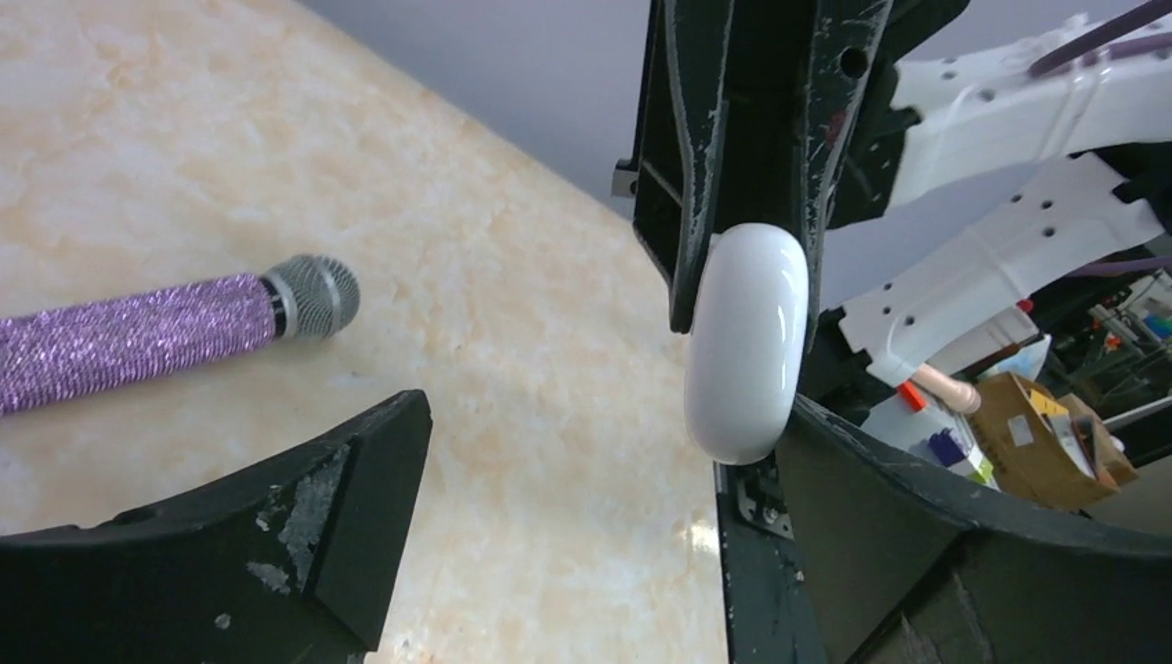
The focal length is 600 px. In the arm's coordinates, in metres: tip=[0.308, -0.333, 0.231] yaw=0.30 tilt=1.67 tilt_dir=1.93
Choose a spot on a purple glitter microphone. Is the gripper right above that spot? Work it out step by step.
Purple glitter microphone: at (83, 349)
Where the gripper would land: (347, 660)
Gap right in the image ≈ -0.152 m
Gap up in the image ≈ 0.083 m
Image right, in the arm's axes = (cos(yaw), sin(yaw)) = (cos(0.30), sin(0.30)) = (0.955, 0.296)
Image up, in the arm's axes = (-sin(yaw), cos(yaw)) = (-0.296, 0.955)
Move = gap right · image right + gap up · image up = -0.152 · (0.955, 0.296) + 0.083 · (-0.296, 0.955) = (-0.170, 0.034) m
Target = tip + move = (0.308, -0.333) + (-0.170, 0.034) = (0.138, -0.299) m
Distance to move = √((-0.170)² + 0.034²) = 0.173 m
Lined up (within 0.02 m)? 0.173 ≥ 0.02, so no
